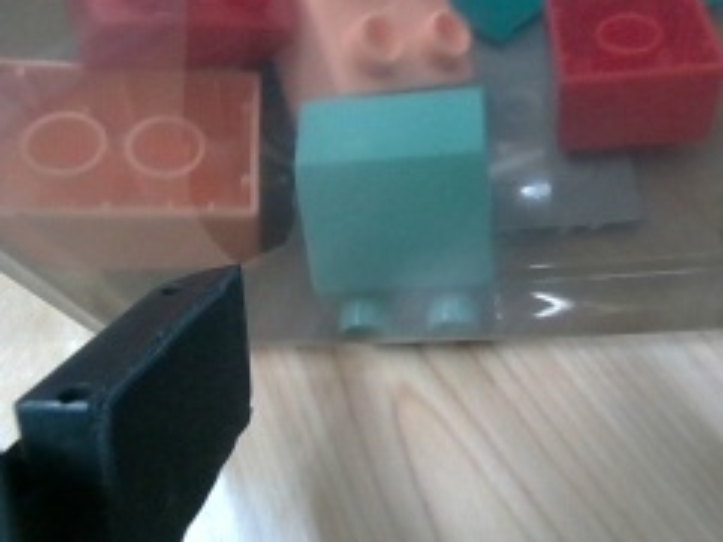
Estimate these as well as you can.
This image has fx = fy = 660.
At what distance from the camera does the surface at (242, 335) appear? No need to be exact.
I'd estimate 90 millimeters.
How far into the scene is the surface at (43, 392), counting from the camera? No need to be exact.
The depth is 66 millimeters.
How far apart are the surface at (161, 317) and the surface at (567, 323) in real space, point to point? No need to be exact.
Best guess: 72 millimeters.
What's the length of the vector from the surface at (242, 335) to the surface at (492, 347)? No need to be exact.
Straight line: 53 millimeters.
